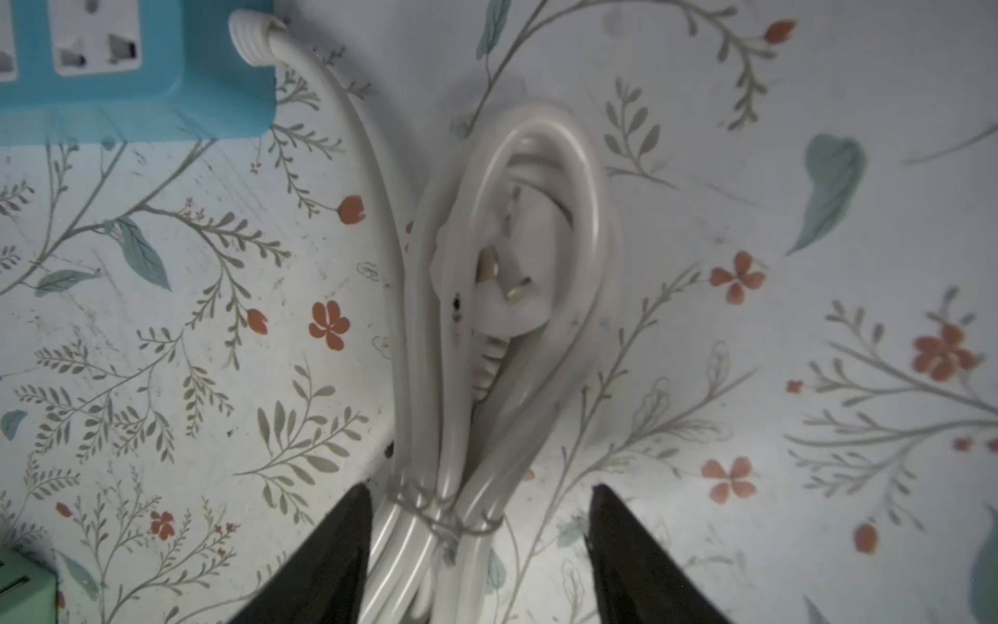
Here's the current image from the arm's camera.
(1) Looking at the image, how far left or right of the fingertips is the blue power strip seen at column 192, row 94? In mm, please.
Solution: 87 mm to the left, more or less.
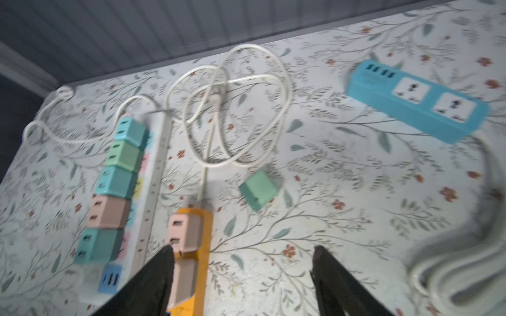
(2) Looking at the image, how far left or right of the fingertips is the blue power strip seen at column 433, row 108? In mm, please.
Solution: 254 mm to the right, more or less.
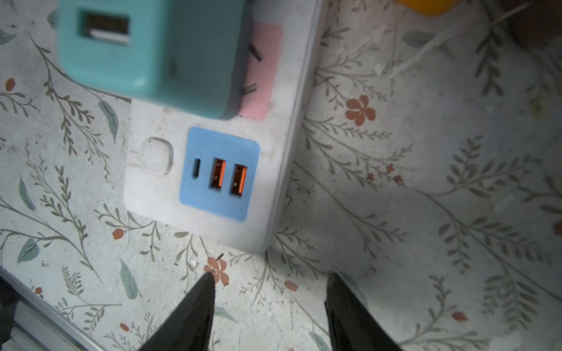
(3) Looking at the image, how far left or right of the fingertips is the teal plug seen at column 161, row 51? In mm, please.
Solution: 26 mm to the left, more or less.
